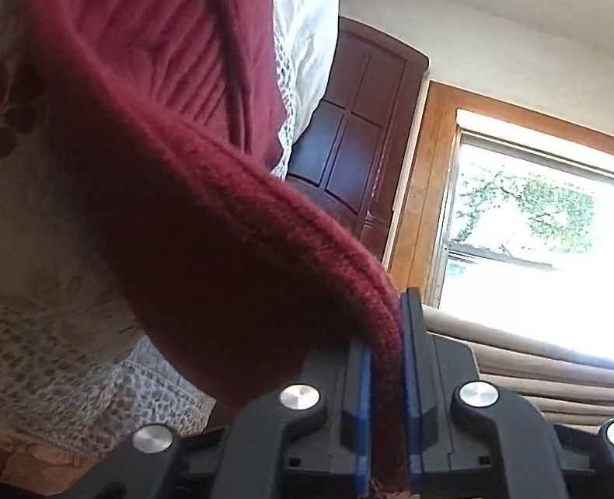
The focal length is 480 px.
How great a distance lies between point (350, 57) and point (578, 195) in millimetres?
1154

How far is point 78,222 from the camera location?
275mm

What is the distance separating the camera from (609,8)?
5.808 ft

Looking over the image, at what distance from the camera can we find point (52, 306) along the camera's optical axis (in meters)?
0.312

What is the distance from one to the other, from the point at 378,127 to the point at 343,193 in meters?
0.326

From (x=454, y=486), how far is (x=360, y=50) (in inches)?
75.92

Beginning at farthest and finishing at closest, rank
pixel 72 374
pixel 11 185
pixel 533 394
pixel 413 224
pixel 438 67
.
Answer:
1. pixel 438 67
2. pixel 413 224
3. pixel 533 394
4. pixel 72 374
5. pixel 11 185

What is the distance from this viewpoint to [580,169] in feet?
6.119

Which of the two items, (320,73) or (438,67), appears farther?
(438,67)

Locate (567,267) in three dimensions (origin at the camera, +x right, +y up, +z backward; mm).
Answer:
(1019, -98, -1689)

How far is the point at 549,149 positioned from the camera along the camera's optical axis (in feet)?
6.094

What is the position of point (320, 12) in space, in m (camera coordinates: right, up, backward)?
(0.024, 0.701, -1.298)

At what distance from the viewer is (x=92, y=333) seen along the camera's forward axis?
1.255ft

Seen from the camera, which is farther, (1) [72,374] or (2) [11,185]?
(1) [72,374]

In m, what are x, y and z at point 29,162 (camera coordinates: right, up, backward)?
(-0.153, 0.041, -0.225)

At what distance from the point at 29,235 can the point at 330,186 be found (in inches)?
52.99

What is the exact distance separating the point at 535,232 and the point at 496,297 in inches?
13.65

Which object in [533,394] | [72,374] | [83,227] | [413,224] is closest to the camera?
[83,227]

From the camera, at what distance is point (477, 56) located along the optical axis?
1986 millimetres

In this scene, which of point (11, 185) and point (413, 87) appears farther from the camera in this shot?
point (413, 87)

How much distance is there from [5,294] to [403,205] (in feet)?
4.946

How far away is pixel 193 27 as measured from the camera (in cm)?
30.8

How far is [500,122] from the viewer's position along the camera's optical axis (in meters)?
1.831
